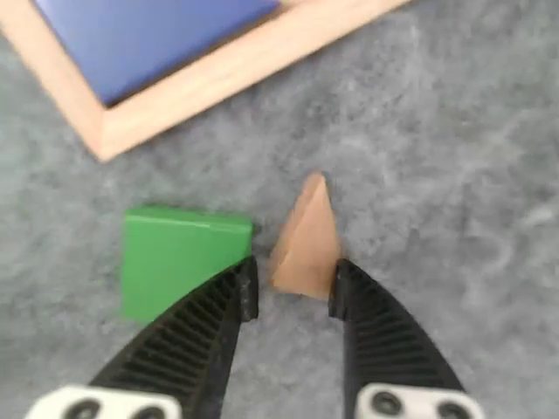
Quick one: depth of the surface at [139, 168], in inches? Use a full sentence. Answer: The camera sees the surface at [139, 168] at a depth of 4.5 inches.
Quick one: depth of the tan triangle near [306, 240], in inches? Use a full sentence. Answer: The camera sees the tan triangle near [306, 240] at a depth of 4.8 inches.
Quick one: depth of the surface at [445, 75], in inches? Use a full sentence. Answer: The camera sees the surface at [445, 75] at a depth of 4.3 inches.
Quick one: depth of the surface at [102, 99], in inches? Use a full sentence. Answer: The camera sees the surface at [102, 99] at a depth of 3.9 inches.
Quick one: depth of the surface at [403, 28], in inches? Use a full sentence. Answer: The camera sees the surface at [403, 28] at a depth of 4.0 inches.
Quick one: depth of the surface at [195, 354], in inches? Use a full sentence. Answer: The camera sees the surface at [195, 354] at a depth of 3.5 inches.
